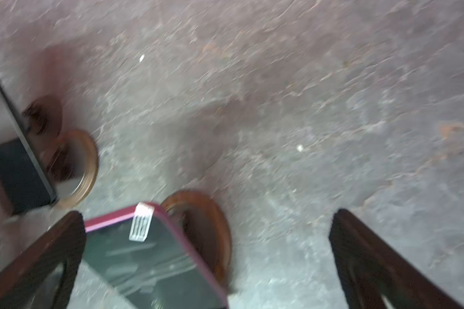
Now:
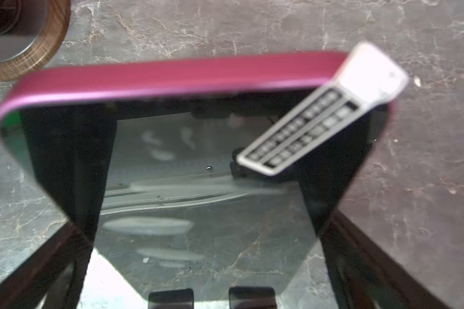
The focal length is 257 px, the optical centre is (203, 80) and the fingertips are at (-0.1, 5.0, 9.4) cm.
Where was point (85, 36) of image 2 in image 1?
[108, 168]
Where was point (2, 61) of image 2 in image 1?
[67, 196]
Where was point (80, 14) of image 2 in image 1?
[104, 156]
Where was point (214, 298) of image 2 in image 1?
out of view
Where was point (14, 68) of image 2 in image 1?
[74, 199]
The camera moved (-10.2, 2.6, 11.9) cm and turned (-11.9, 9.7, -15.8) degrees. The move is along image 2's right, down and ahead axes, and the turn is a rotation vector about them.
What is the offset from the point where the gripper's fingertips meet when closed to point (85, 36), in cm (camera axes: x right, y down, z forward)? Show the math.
In image 1: (108, 168)
Lens distortion: small, but non-square pixels can throw off triangulation
Depth ~ 19.1 cm
Right of the camera ~ -8.8 cm
Down from the camera ~ -3.1 cm
From the fingertips = (right, down, depth) - fingertips = (-8.8, -3.1, 19.1) - (-0.1, 5.0, 9.4) = (-8.7, -8.1, 9.7) cm
If I closed now, would that point be between the fingertips? no
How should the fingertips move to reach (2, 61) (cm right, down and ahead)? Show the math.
In image 1: (67, 196)
Lens distortion: small, but non-square pixels can throw off triangulation
Depth ~ 18.3 cm
Right of the camera = (x - centre x) * depth / focal length = (2 - 203) * 18.3 / 257 = -14.3 cm
Down from the camera = (y - centre y) * depth / focal length = (61 - 80) * 18.3 / 257 = -1.4 cm
From the fingertips = (right, down, depth) - fingertips = (-14.3, -1.4, 18.3) - (-0.1, 5.0, 9.4) = (-14.2, -6.4, 8.9) cm
If I closed now, would that point be between the fingertips? no
